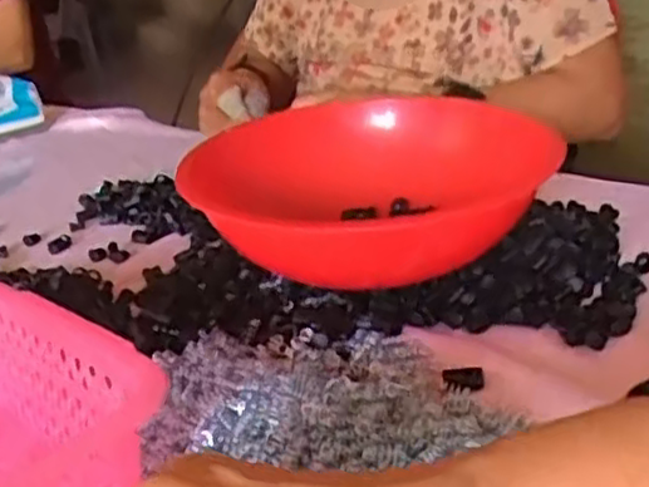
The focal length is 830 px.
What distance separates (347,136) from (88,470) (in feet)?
1.209

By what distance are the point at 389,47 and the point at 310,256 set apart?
20.02 inches

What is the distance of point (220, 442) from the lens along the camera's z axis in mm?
395

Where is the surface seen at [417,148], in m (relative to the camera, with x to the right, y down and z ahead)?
(0.067, -0.068, 0.598)

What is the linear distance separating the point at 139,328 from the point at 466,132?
0.260 meters

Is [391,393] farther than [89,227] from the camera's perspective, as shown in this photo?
No

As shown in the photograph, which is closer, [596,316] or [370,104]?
[596,316]

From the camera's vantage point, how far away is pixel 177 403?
1.456 ft

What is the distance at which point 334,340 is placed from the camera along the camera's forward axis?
495 mm

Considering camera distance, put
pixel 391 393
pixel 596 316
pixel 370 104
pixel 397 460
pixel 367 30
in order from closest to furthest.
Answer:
pixel 397 460, pixel 391 393, pixel 596 316, pixel 370 104, pixel 367 30

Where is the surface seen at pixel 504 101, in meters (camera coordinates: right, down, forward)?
(0.191, -0.151, 0.888)

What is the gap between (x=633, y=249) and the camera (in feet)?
1.979

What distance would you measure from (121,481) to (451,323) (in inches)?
9.73

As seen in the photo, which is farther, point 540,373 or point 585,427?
point 540,373

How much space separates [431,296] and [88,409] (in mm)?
235

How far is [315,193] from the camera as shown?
0.625m

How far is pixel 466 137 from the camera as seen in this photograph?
1.907ft

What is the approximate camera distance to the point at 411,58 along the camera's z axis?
90.7 cm

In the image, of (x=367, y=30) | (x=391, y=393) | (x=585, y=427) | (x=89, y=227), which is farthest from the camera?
(x=367, y=30)

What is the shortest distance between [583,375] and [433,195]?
19.7 centimetres

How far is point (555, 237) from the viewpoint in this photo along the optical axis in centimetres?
55.8

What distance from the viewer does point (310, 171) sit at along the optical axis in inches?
24.80

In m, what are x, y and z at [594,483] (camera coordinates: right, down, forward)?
(0.066, 0.059, 0.205)
